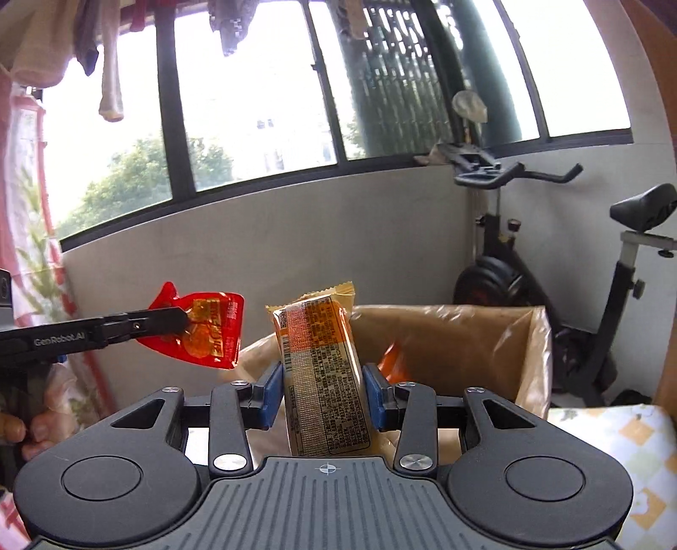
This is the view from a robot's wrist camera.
Q: is the camera less than 2.5 m away from the point at (284,234)
Yes or no?
A: Yes.
Q: Say how far the point at (289,37) is from the point at (382,88).
A: ~0.58 m.
Q: Tell me the distance from the viewpoint to the point at (257,274).
A: ~1.23 m.
Q: how far the point at (284,234) from the point at (257,274)
A: ~0.19 m.
Q: What's the z-distance of the point at (83,391) from the camera?
A: ~0.89 m.
